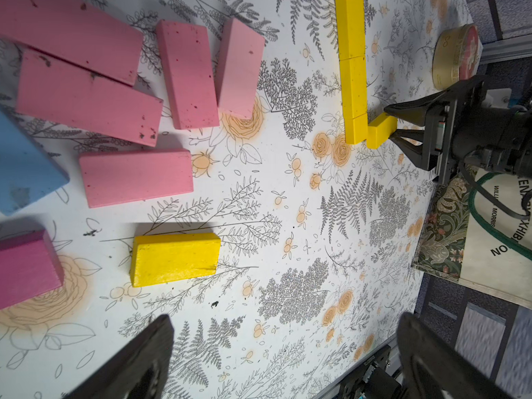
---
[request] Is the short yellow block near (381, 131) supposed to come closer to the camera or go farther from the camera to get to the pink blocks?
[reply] closer
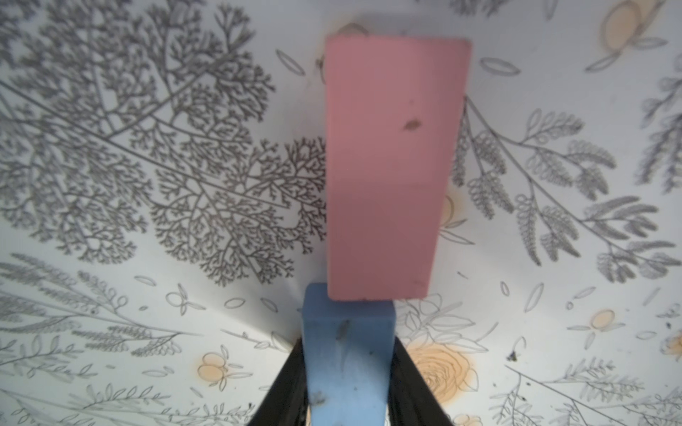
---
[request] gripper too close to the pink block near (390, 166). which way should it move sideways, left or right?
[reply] left
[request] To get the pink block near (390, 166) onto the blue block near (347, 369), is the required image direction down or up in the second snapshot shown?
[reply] down
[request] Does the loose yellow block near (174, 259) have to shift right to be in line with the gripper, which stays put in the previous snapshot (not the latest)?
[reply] yes
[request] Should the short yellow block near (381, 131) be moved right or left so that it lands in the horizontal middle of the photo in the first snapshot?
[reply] left
